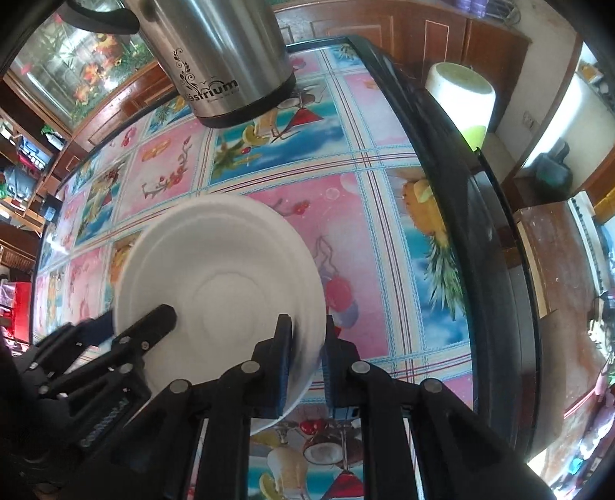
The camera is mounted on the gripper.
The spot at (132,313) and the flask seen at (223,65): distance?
around 8.2 inches
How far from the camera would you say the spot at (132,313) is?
around 4.8 inches
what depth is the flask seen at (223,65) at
around 5.7 inches
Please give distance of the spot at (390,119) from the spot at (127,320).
around 10.1 inches
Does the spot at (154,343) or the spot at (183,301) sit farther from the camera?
the spot at (183,301)
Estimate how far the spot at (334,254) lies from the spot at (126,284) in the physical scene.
around 5.4 inches
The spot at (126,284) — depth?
around 4.7 inches
